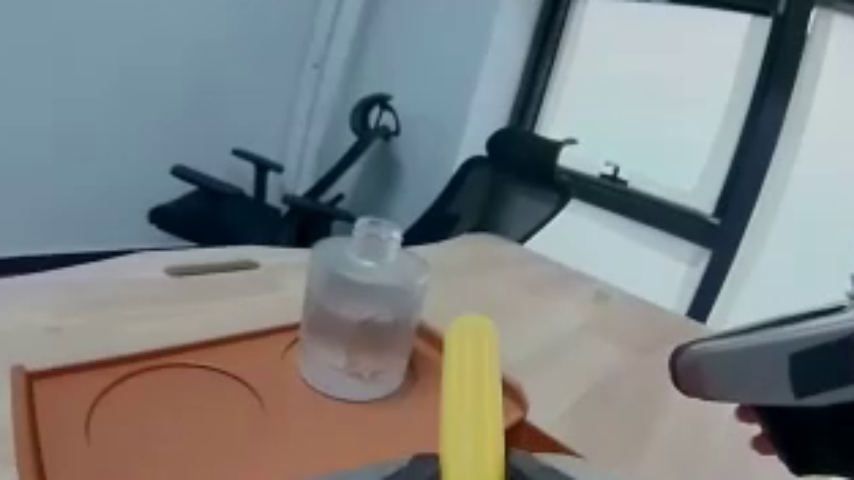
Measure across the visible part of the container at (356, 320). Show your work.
True size ≈ 9.5 cm
Edge pixels: (351, 399), (373, 220)
Size in pixels = √((373 - 351)² + (399 - 220)²) = 180 px
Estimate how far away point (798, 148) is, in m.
1.022
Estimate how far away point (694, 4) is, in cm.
115.0
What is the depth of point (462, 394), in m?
0.112
